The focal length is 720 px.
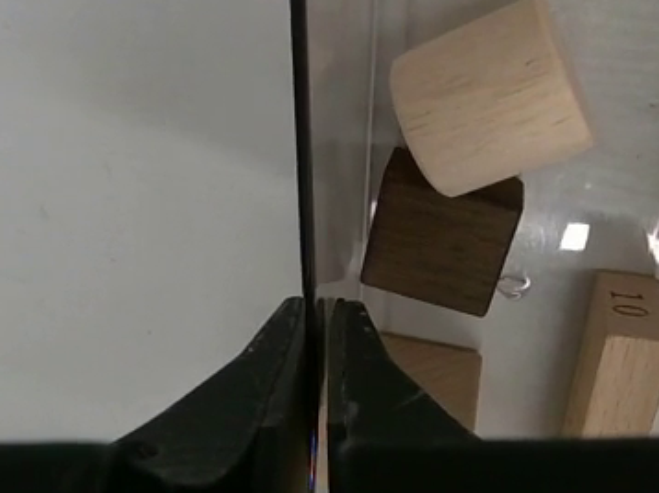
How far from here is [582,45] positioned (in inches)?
5.62

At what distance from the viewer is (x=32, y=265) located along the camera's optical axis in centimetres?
21.2

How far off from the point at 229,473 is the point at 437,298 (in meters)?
0.100

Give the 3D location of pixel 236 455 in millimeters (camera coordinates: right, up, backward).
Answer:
(-9, -20, -71)

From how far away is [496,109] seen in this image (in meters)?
0.129

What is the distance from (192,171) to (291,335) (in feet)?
0.249

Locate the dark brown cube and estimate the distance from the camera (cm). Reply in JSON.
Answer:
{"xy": [440, 234], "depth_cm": 14.8}

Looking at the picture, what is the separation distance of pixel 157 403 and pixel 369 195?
0.106 metres

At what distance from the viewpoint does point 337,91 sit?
0.526ft

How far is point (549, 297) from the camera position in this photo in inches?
6.83

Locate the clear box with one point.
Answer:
[645,78]

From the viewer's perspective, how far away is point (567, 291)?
0.563 ft

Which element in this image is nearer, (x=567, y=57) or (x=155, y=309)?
(x=567, y=57)

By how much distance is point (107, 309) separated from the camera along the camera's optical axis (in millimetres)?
213

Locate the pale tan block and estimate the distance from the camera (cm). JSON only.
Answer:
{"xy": [490, 96], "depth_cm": 12.8}

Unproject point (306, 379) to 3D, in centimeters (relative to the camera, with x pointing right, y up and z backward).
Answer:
(-0.4, -2.3, -12.5)

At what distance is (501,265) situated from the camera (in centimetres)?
14.9

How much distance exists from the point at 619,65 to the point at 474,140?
0.123ft

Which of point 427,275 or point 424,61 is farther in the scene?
point 427,275
